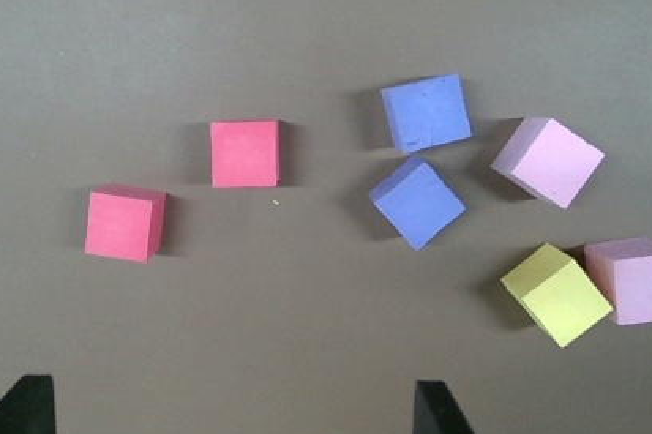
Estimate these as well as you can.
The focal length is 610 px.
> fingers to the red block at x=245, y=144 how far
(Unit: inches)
15.8
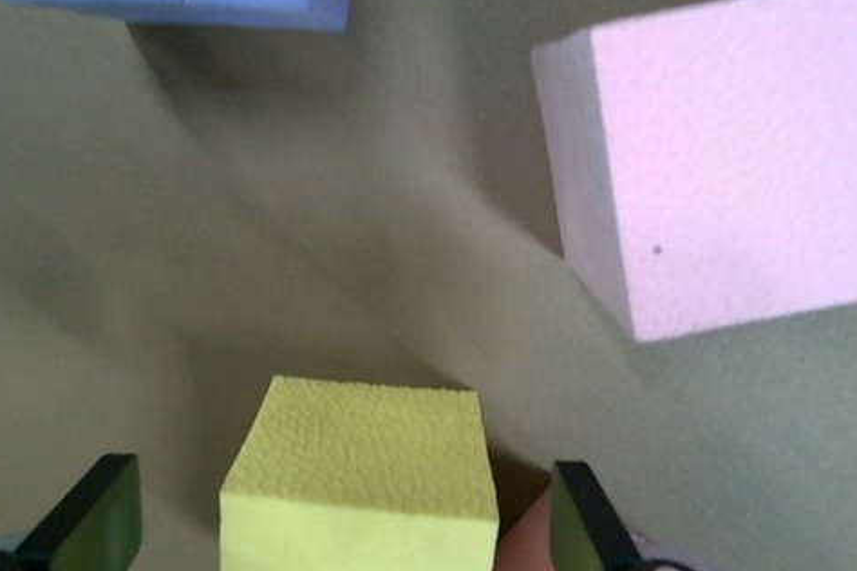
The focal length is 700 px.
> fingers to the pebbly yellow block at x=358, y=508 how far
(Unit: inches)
0.7
